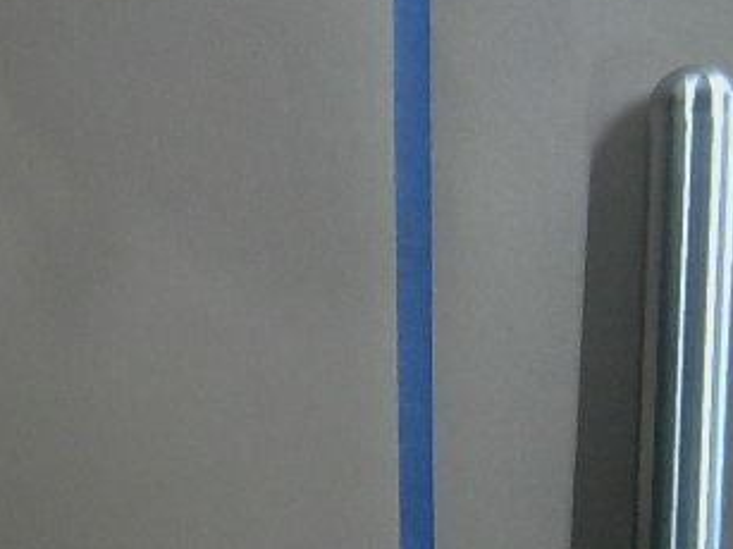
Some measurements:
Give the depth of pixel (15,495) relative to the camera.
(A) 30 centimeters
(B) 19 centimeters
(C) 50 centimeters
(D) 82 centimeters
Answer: (A) 30 centimeters
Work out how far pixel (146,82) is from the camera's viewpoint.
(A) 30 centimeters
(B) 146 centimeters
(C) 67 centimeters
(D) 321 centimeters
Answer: (A) 30 centimeters
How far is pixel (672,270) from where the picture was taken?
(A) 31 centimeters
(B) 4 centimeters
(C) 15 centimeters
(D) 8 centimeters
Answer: (A) 31 centimeters
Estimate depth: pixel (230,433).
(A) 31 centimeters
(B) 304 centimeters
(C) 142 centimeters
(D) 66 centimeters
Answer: (A) 31 centimeters
